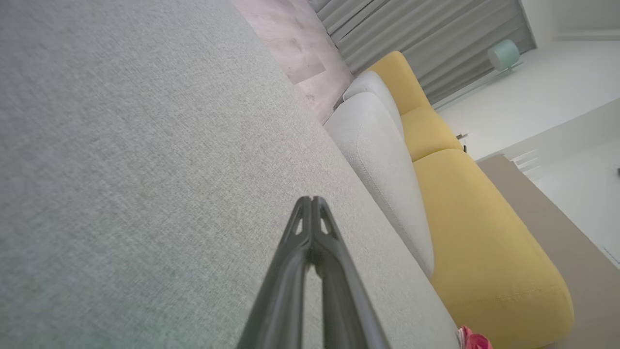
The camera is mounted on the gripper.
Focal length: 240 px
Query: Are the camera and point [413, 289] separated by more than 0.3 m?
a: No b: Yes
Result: b: Yes
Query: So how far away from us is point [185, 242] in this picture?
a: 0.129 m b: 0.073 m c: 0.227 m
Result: a: 0.129 m
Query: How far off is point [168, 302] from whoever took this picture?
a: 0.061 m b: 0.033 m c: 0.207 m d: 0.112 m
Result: d: 0.112 m
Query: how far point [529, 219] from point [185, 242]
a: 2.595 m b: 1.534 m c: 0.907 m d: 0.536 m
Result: b: 1.534 m
